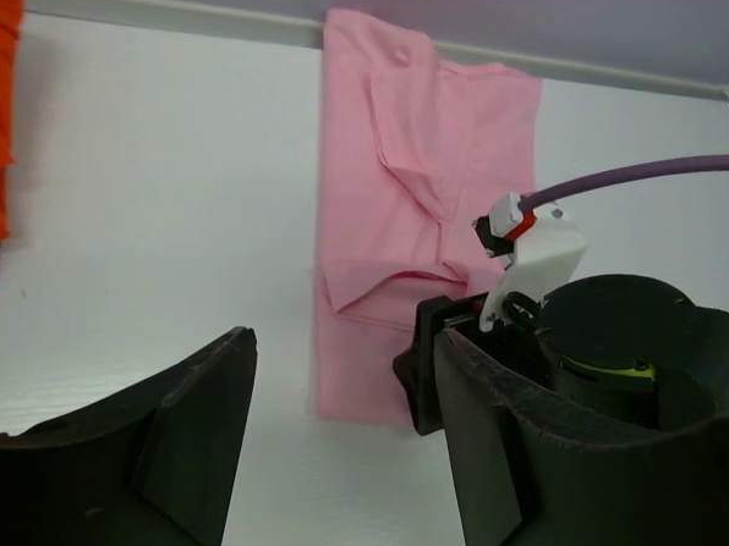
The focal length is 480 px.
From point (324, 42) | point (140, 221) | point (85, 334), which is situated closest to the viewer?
point (85, 334)

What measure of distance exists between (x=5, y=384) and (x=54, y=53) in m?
0.270

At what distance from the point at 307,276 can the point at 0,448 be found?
356mm

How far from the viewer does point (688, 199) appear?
581 mm

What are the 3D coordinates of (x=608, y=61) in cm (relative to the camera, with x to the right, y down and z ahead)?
(30.4, -26.4, 59.8)

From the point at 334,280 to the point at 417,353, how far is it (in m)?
0.123

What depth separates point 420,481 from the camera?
1.234 ft

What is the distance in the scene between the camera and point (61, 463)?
0.056 metres

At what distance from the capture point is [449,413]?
0.423 ft

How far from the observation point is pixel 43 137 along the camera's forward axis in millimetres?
372

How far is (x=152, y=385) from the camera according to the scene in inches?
3.78

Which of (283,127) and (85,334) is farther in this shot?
(283,127)

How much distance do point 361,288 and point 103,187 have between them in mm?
221

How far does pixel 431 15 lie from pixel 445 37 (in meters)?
0.039

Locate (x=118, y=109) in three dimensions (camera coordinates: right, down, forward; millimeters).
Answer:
(-205, -136, 398)

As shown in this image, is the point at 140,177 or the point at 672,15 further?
the point at 672,15

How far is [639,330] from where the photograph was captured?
7.13 inches

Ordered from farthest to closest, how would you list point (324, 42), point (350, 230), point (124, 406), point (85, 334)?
point (324, 42)
point (350, 230)
point (85, 334)
point (124, 406)

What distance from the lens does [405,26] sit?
0.512m

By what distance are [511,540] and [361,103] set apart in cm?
45.1

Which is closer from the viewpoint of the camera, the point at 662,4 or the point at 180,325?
the point at 180,325

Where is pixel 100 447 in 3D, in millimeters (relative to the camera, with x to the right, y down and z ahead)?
(-36, 24, 65)

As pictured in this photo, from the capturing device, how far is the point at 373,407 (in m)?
0.383
